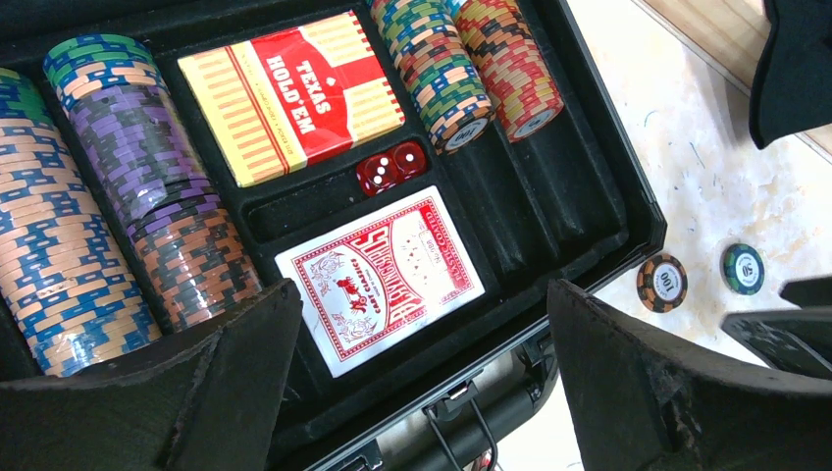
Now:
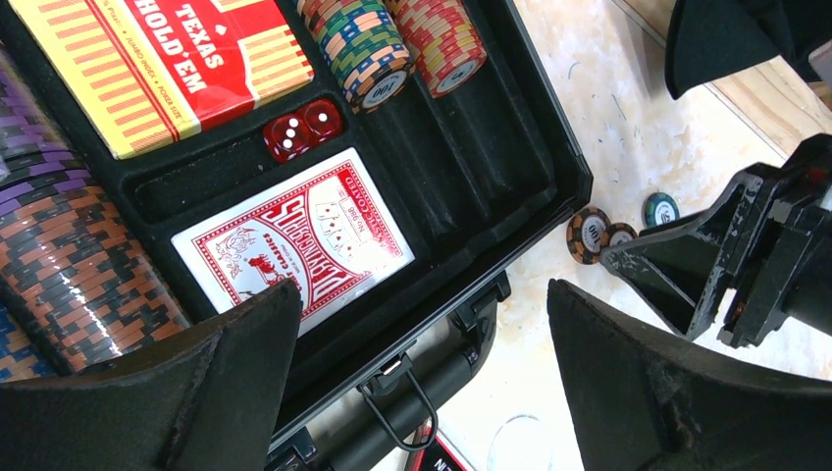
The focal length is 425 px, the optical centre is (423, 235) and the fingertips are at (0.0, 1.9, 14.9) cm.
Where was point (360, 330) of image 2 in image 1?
[431, 354]
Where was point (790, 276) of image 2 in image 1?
out of view
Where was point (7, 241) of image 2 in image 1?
[158, 250]
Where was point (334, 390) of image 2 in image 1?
[403, 408]
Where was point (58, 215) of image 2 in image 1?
[196, 231]
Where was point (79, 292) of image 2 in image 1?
[205, 296]
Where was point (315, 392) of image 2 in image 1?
[386, 409]
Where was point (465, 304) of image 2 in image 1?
[531, 340]
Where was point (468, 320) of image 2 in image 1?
[534, 356]
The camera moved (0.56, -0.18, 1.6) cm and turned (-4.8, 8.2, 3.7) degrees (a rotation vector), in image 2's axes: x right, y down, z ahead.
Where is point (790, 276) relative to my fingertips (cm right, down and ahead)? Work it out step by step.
Same point in image 1: out of view, so can't triangulate
Estimated depth ≈ 18.8 cm
Right of the camera ≈ 16.5 cm
Down from the camera ≈ 1.8 cm
Offset = (right, down, depth) - fingertips = (16.5, 1.8, 18.8) - (0.0, 1.9, 14.9) = (16.5, -0.1, 3.9) cm
Between the fingers? no
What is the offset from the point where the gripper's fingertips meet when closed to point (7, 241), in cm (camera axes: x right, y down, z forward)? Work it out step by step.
Same point in image 1: (158, 250)
Lens distortion: small
Corrected for the turn = (158, 250) rotated by (4.8, -8.2, -3.7) degrees = (66, 235)
Shift in x = 66 - 7 = 59 px
Pixels from centre = 66 - 423 = -357 px
Depth = (focal length * move right - pixels from centre * move ahead) / shift = (425 * 0.56 - (-357) * 1.6) / 59 = (238 - (-571.2)) / 59 = 809.2 / 59 = 13.7 cm
Right of the camera ≈ -13.6 cm
Down from the camera ≈ 0.2 cm
Offset = (right, down, depth) - fingertips = (-13.6, 0.2, 13.7) - (0.0, 1.9, 14.9) = (-13.6, -1.7, -1.2) cm
Between the fingers? no
